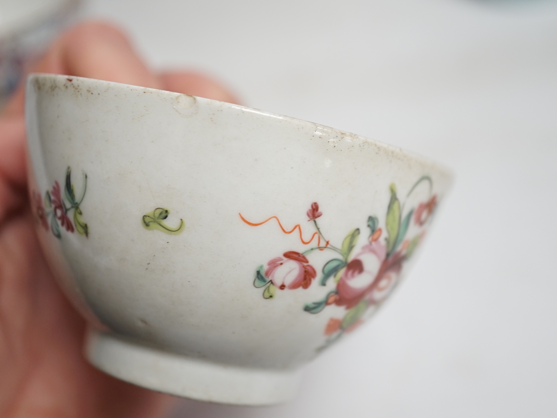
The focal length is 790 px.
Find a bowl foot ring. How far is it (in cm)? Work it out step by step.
Pixel: (189, 374)
Edges: (85, 351), (295, 393)
Size in the image = √((295 - 85)² + (393 - 351)²) = 214 px
Real size ≈ 4.3 cm
Depth = focal length × real size / size in the image = 790 × 4.3 / 214 = 15.9 cm
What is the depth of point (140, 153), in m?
0.136
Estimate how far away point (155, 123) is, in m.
0.134
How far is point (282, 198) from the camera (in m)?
0.137
